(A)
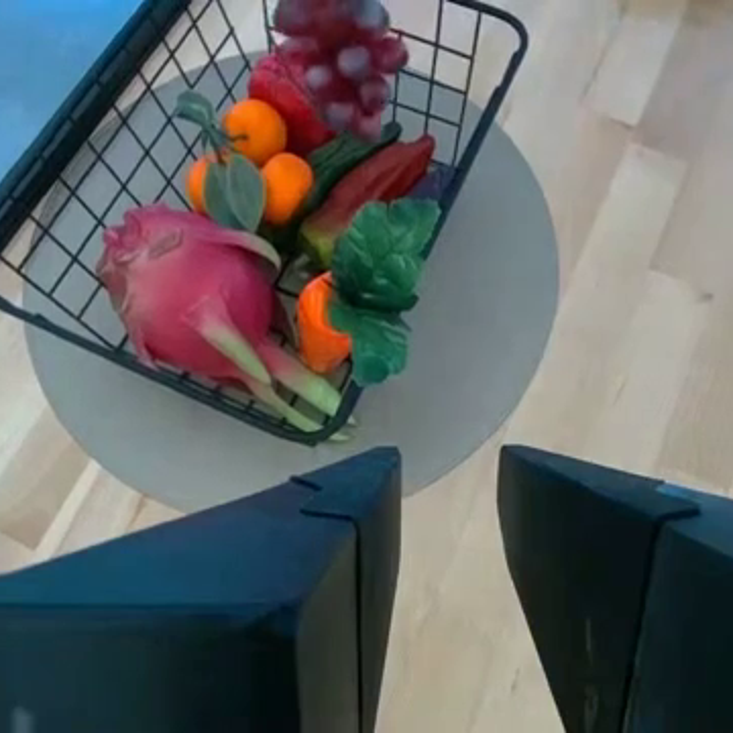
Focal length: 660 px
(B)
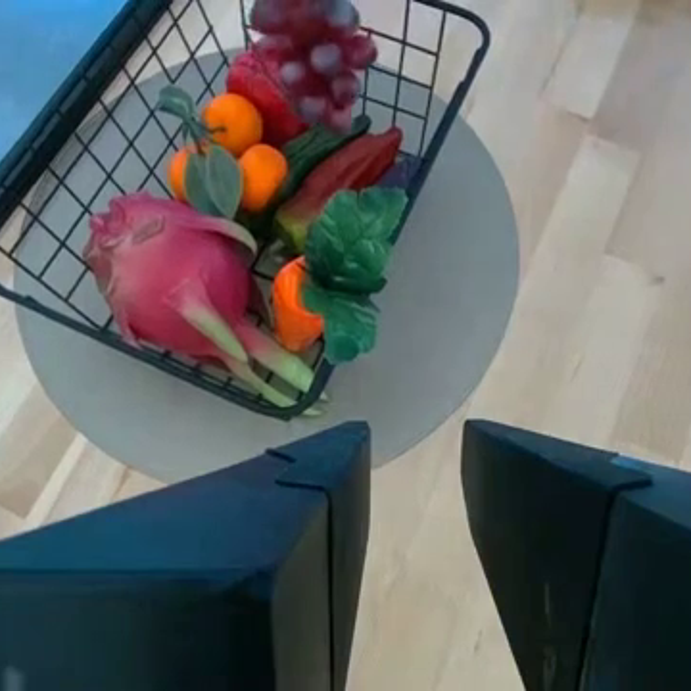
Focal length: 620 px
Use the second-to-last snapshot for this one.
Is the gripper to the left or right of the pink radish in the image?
right
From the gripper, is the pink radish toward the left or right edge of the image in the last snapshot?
left
